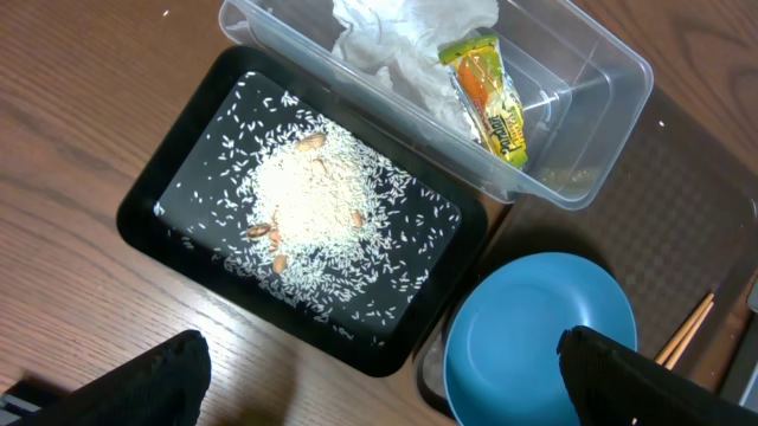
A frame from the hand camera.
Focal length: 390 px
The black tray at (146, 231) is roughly 0.210 meters across.
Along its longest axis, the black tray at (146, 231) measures 0.298 meters.
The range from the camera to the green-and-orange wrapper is 0.338 meters.
